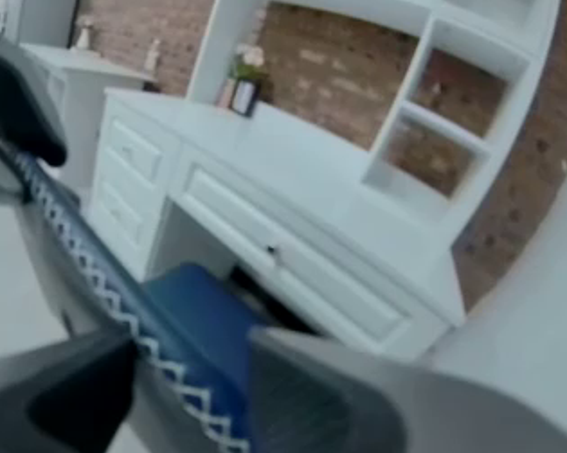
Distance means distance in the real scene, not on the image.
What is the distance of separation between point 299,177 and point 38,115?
0.530 meters

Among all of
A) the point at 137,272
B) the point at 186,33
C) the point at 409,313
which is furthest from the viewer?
the point at 186,33

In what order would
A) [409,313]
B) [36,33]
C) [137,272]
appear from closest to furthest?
1. [409,313]
2. [137,272]
3. [36,33]

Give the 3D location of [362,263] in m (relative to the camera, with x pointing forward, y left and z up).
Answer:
(0.446, -0.126, -0.058)

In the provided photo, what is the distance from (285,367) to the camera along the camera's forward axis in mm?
92

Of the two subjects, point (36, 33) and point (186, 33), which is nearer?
point (186, 33)

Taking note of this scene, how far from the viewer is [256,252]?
534 mm

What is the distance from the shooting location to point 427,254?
570 millimetres

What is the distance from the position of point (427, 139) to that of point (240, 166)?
753 millimetres

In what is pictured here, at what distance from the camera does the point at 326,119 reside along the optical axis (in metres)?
1.063

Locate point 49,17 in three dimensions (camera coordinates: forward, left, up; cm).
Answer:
(134.0, 191.0, 189.8)

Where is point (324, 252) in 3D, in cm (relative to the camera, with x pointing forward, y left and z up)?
(47.5, -7.0, -4.4)

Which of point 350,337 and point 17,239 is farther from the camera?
point 17,239

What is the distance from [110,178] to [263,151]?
49.8 centimetres

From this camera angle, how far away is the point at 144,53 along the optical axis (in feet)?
4.457

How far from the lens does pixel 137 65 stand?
4.636 feet

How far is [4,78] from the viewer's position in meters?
0.098

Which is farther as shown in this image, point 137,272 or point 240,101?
point 240,101

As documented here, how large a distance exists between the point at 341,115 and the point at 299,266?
2.498 ft

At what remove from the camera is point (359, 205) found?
0.617 m

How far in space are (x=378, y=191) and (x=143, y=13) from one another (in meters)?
1.780

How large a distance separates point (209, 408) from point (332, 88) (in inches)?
44.46

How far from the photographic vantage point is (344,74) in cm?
98.4
